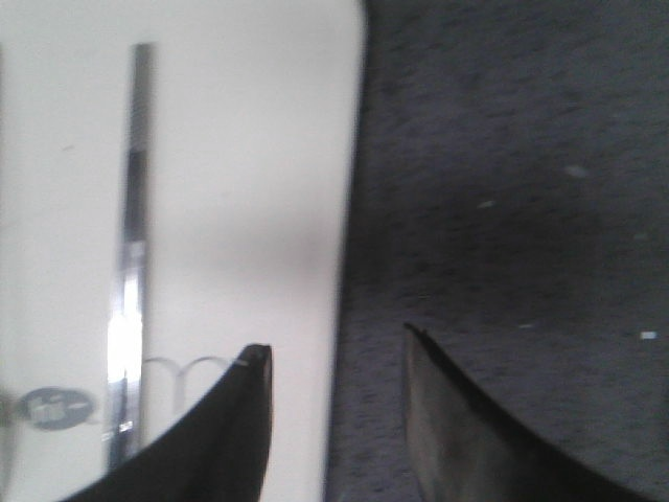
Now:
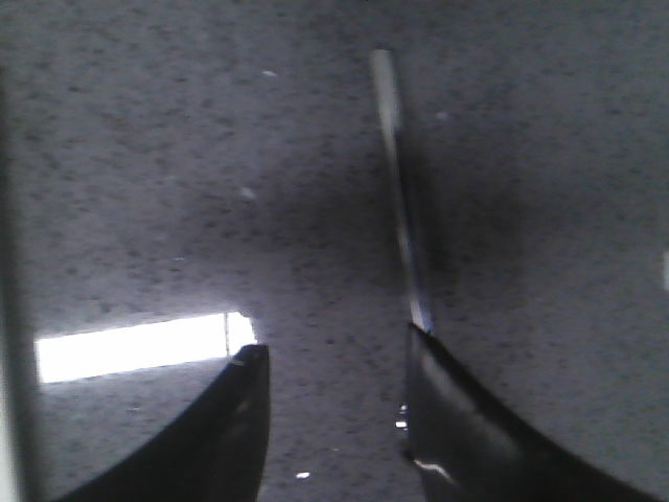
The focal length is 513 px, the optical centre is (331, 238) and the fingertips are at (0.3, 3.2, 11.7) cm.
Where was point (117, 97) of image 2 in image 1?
[475, 59]
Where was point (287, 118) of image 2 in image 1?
[634, 100]
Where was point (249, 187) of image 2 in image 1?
[580, 166]
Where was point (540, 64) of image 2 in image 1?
out of view
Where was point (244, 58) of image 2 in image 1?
[603, 33]
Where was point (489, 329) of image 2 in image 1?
out of view
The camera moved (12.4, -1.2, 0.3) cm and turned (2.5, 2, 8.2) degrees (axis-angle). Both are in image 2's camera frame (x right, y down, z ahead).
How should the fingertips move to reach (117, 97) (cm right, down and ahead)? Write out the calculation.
Match in image 1: (475, 59)
Lens distortion: small
Corrected for the turn = (475, 59) rotated by (-2.5, -2, -8.2) degrees = (429, 68)
Disparity in x = 429 - 117 = 312 px
Pixels from centre = 429 - 331 = 98 px
Depth = (focal length * move right - pixels from centre * move ahead) / disparity = (513 * 12.4 - 98 * 0.3) / 312 = (6361.2 - 29.4) / 312 = 6331.8 / 312 = 20.3 cm
Right of the camera = (x - centre x) * depth / focal length = (117 - 331) * 20.3 / 513 = -8.5 cm
Down from the camera = (y - centre y) * depth / focal length = (97 - 238) * 20.3 / 513 = -5.6 cm
From the fingertips = (right, down, depth) - fingertips = (-8.5, -5.6, 20.3) - (0.3, 3.2, 11.7) = (-8.8, -8.8, 8.6) cm
Between the fingers? no
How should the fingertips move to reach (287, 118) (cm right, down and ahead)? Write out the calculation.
Match in image 1: (634, 100)
Lens distortion: small
Corrected for the turn = (634, 100) rotated by (-2.5, -2, -8.2) degrees = (587, 87)
Disparity in x = 587 - 287 = 300 px
Pixels from centre = 587 - 331 = 256 px
Depth = (focal length * move right - pixels from centre * move ahead) / disparity = (513 * 12.4 - 256 * 0.3) / 300 = (6361.2 - 76.8) / 300 = 6284.4 / 300 = 20.9 cm
Right of the camera = (x - centre x) * depth / focal length = (287 - 331) * 20.9 / 513 = -1.8 cm
Down from the camera = (y - centre y) * depth / focal length = (118 - 238) * 20.9 / 513 = -4.9 cm
From the fingertips = (right, down, depth) - fingertips = (-1.8, -4.9, 20.9) - (0.3, 3.2, 11.7) = (-2.1, -8.1, 9.2) cm
Between the fingers? no
